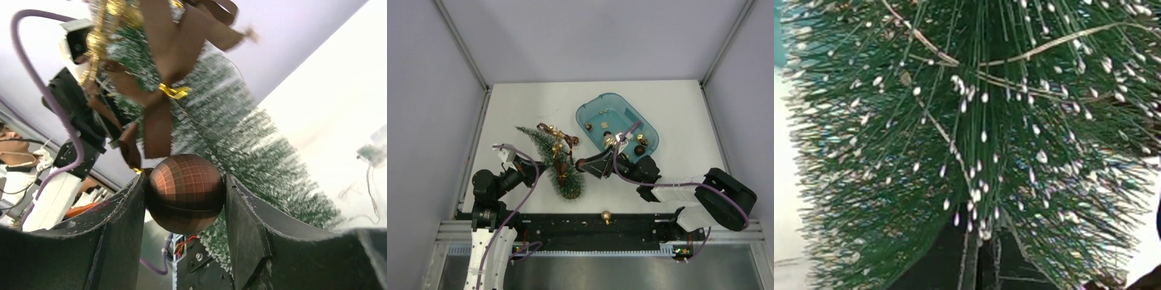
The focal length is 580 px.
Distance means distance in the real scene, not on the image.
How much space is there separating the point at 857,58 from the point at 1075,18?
4.7 centimetres

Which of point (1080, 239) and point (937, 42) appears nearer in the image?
point (937, 42)

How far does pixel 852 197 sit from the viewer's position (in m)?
0.143

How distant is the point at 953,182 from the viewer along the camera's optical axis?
0.441 feet

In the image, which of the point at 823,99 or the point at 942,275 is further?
the point at 823,99

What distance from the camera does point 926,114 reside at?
0.128 meters

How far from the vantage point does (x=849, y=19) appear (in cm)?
12.0

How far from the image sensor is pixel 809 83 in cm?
13.1

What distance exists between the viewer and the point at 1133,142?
137 mm

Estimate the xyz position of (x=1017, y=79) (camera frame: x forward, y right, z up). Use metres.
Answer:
(0.121, 0.010, 0.014)

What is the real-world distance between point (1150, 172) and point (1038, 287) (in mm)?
64

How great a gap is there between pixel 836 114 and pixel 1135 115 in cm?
6.9

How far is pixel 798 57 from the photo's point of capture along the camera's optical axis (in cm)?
12.8

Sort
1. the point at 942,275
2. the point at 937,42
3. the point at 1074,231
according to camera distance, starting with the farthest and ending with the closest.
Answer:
the point at 1074,231, the point at 937,42, the point at 942,275

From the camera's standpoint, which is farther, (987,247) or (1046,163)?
(1046,163)

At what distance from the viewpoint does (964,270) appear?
0.325 ft

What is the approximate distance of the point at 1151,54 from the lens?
12.4 cm

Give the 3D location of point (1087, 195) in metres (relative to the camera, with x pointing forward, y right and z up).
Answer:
(0.142, 0.030, -0.013)

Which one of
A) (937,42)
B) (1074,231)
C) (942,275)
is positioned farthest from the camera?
(1074,231)

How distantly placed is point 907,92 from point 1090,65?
40 millimetres

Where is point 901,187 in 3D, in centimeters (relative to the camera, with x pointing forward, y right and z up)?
(13.8, -1.6, -1.0)

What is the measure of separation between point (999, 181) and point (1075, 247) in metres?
0.034
